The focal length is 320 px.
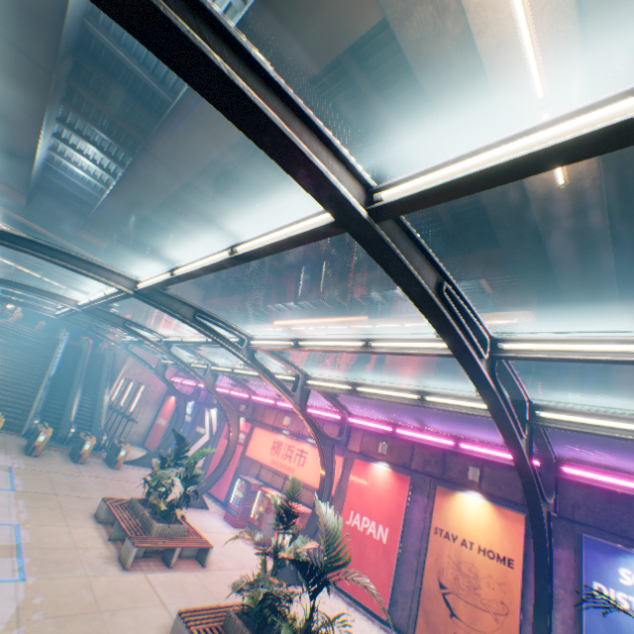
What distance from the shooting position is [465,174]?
230cm

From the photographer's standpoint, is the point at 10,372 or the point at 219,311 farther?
the point at 219,311

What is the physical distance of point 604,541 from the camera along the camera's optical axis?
7926 millimetres

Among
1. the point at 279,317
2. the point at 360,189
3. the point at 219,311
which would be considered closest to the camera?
the point at 360,189

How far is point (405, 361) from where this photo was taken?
39500 millimetres

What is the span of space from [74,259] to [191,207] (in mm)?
14278

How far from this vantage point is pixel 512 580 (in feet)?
28.5

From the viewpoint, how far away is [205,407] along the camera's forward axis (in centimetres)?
2322

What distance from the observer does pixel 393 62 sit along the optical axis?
9617 millimetres

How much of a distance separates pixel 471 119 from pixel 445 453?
34.8 ft

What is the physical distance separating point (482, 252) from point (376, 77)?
7781mm

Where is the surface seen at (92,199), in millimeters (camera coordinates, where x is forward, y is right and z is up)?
(22453, -15893, 8315)

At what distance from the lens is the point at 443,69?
23.8ft

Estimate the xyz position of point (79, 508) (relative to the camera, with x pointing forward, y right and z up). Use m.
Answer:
(11.62, -8.69, -7.02)

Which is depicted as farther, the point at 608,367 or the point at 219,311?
the point at 219,311

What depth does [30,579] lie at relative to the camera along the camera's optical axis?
726 cm

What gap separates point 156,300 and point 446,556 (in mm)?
11523

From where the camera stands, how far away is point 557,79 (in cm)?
623

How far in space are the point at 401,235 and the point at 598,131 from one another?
183 centimetres

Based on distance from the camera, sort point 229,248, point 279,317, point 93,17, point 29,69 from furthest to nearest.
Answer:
point 279,317
point 29,69
point 93,17
point 229,248

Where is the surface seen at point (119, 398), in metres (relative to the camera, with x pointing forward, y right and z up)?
(26.45, -16.49, -6.82)

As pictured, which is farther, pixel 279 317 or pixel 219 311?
pixel 219 311

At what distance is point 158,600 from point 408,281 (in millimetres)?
10021
